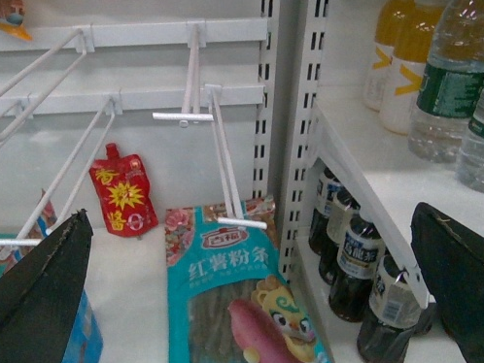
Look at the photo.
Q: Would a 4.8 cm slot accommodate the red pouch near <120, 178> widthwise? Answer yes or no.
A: No.
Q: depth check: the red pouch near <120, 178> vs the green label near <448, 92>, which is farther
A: The red pouch.
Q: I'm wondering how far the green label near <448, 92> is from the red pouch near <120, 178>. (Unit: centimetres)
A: Roughly 48.7 cm.
